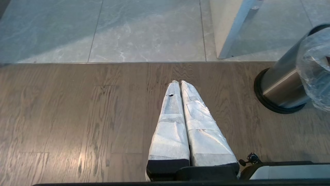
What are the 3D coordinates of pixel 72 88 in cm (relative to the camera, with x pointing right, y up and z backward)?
(-44.5, 3.2, -80.6)

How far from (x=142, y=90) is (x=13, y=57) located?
0.72 m

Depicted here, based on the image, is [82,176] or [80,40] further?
[80,40]

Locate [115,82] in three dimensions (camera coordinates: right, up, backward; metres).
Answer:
(-0.237, 0.066, -0.815)

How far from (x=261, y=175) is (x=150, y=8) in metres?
1.00

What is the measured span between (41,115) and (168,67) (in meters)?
0.63

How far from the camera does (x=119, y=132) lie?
72.0 cm

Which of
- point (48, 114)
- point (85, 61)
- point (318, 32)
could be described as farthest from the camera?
point (85, 61)

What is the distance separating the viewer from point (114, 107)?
76.4 cm

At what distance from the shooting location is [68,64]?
2.826 ft

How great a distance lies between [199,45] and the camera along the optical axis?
0.89 meters

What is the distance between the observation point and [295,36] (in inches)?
35.30

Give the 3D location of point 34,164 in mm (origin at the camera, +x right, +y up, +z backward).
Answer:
(-531, -280, -681)

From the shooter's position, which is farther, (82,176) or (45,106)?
(45,106)

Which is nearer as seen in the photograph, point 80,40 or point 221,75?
point 221,75

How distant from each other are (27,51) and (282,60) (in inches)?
47.81

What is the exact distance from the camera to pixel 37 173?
668 mm

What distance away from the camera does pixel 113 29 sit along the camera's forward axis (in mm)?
953

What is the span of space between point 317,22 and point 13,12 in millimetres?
1793

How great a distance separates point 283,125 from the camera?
71.3cm

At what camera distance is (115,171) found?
2.174 feet

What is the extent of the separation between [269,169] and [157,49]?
27.81 inches

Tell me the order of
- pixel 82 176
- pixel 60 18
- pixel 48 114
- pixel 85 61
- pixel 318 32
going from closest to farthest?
pixel 318 32, pixel 82 176, pixel 48 114, pixel 85 61, pixel 60 18
